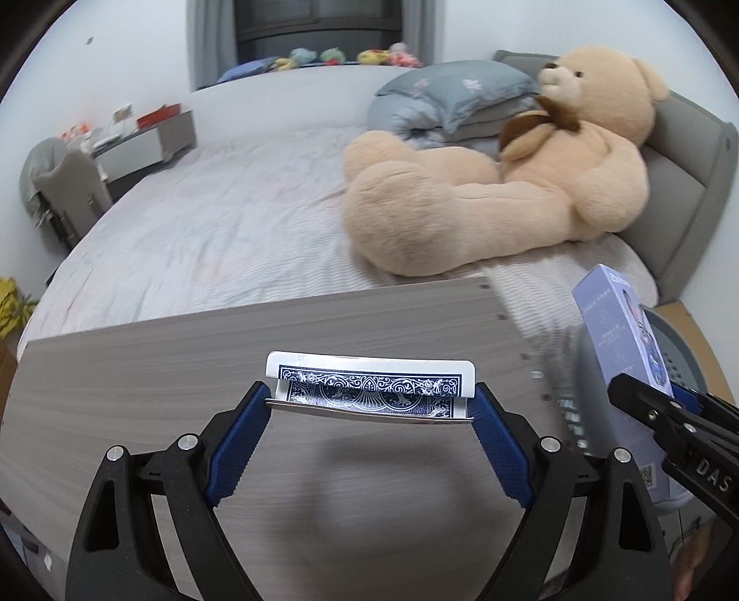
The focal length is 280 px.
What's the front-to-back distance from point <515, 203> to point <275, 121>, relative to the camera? Estimated 83.6 cm.
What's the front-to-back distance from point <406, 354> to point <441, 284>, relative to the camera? Estimated 6.2 cm.
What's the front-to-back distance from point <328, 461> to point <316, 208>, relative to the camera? Estimated 45.9 cm.
